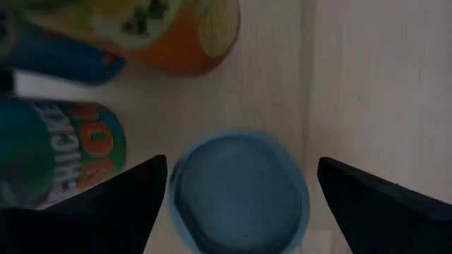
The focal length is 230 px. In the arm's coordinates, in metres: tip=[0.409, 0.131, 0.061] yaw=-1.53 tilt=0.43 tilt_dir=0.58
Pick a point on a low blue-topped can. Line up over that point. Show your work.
Low blue-topped can: pixel (240, 190)
Going straight down, the gripper lands at: (248, 169)
Gap right in the image ≈ -0.002 m
Gap up in the image ≈ -0.010 m
Image right, in the arm's axes = (cos(yaw), sin(yaw)) = (cos(-1.53), sin(-1.53)) = (0.041, -0.999)
Image up, in the arm's axes = (-sin(yaw), cos(yaw)) = (0.999, 0.041)
Move = gap right × image right + gap up × image up = -0.002 × (0.041, -0.999) + (-0.010) × (0.999, 0.041) = (-0.010, 0.002) m
Goal = tip + move = (0.409, 0.131) + (-0.010, 0.002) = (0.399, 0.133) m
Length of the move = √((-0.010)² + 0.002²) = 0.010 m
Lined up to begin with (within 0.02 m)? 0.010 < 0.02, so yes
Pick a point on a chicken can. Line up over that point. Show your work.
Chicken can: pixel (63, 152)
Going straight down, the gripper lands at: (248, 169)
Gap right in the image ≈ -0.072 m
Gap up in the image ≈ 0.009 m
Image right, in the arm's axes = (cos(yaw), sin(yaw)) = (cos(-1.53), sin(-1.53)) = (0.041, -0.999)
Image up, in the arm's axes = (-sin(yaw), cos(yaw)) = (0.999, 0.041)
Move = gap right × image right + gap up × image up = -0.072 × (0.041, -0.999) + 0.009 × (0.999, 0.041) = (0.006, 0.072) m
Goal = tip + move = (0.409, 0.131) + (0.006, 0.072) = (0.415, 0.203) m
Length of the move = √(0.006² + 0.072²) = 0.072 m
Lined up to begin with (within 0.02 m)? 0.072 ≥ 0.02, so no
